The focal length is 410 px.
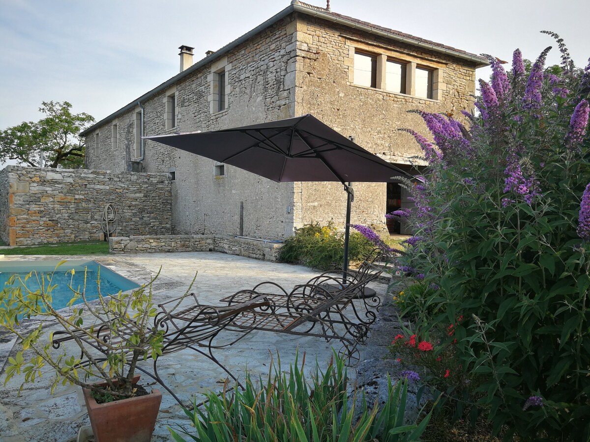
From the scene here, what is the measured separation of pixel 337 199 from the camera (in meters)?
9.96

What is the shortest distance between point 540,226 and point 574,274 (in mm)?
188

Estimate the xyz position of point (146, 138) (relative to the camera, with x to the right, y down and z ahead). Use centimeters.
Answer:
(-137, -77, 385)

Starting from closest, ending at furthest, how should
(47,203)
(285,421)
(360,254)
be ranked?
(285,421), (360,254), (47,203)

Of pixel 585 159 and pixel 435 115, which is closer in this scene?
pixel 585 159

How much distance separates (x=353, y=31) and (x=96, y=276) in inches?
318

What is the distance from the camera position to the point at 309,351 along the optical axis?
138 inches

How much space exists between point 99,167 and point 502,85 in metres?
23.3

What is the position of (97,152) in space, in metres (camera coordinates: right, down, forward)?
(-10.57, -3.65, 22.22)

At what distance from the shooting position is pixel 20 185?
12.4 metres

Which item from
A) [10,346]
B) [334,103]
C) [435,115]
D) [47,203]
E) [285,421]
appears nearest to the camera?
[285,421]

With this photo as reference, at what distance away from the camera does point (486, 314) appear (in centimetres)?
164

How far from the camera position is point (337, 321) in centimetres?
345

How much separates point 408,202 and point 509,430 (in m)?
13.2

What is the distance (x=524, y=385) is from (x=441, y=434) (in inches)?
18.8

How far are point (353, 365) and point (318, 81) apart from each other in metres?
7.77

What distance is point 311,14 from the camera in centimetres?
902

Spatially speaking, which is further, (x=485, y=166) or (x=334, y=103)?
(x=334, y=103)

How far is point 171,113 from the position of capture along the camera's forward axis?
1522cm

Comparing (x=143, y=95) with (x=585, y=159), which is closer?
(x=585, y=159)

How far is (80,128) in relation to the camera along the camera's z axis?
1117 inches

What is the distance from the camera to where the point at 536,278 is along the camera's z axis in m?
1.43

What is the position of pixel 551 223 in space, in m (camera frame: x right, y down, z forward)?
(0.87, 0.01, 1.40)
